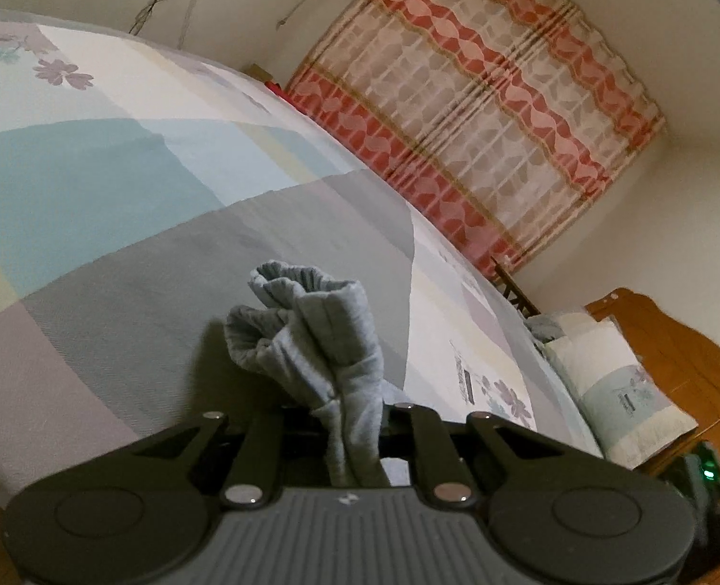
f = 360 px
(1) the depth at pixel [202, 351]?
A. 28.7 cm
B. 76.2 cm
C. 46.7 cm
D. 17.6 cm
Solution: D
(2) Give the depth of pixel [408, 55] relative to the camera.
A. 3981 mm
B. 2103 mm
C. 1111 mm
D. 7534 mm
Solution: B
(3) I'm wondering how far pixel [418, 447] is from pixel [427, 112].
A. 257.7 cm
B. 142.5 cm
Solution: A
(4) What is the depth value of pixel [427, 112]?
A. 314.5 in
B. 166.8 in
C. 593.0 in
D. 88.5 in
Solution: D
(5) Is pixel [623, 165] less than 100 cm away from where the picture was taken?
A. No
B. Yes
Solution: A
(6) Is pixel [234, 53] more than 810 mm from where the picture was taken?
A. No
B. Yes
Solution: B
